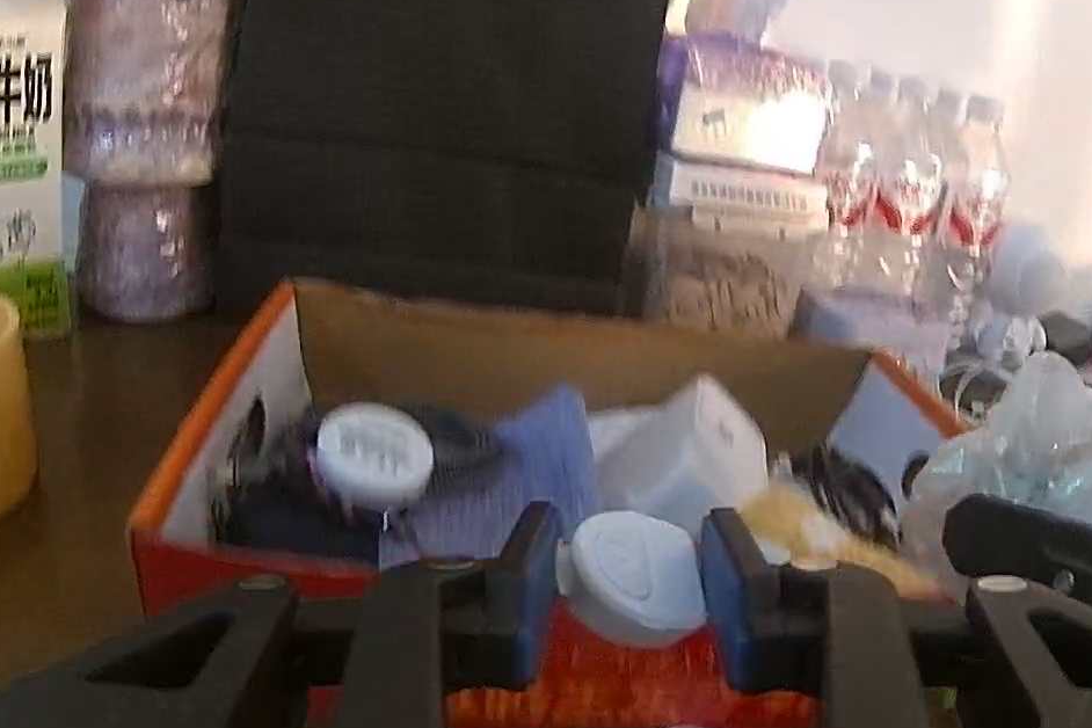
Hey, how wide's the small white rounded plastic lid located at column 373, row 452? (in cm)

About 4.1 cm, judging by the image.

Which sits closer to the camera, the small white rounded plastic lid located at column 373, row 452 or the cardboard box located at column 322, row 342, in this frame?

The small white rounded plastic lid is closer to the camera.

